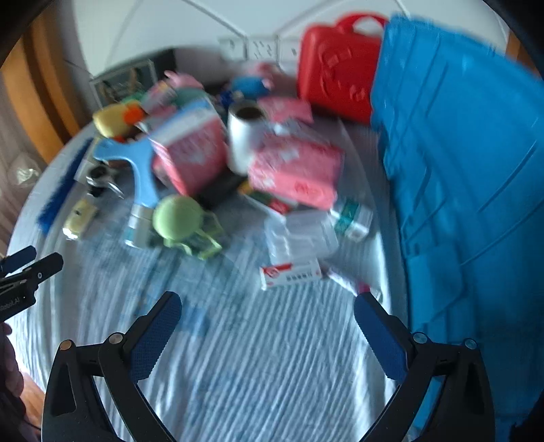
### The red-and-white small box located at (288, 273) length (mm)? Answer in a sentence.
From one end to the other, the red-and-white small box located at (288, 273) is roughly 74 mm.

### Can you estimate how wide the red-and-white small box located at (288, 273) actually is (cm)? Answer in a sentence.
The physical width of the red-and-white small box located at (288, 273) comes out to 2.7 cm.

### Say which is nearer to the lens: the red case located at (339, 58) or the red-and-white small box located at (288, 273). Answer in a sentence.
When the red case located at (339, 58) and the red-and-white small box located at (288, 273) are compared by distance to the camera, the closer is the red-and-white small box.

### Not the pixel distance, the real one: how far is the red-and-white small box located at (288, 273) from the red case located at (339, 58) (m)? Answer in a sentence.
The segment joining the red-and-white small box located at (288, 273) and the red case located at (339, 58) has a length of 0.417 m.

